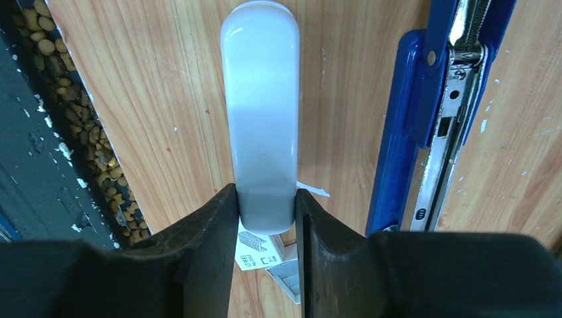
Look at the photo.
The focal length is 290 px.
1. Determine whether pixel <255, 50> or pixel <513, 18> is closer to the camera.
pixel <255, 50>
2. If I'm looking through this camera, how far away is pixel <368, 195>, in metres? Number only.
0.186
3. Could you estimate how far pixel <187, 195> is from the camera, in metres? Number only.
0.179
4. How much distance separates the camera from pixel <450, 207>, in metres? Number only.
0.196
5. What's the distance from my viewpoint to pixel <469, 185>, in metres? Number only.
0.186
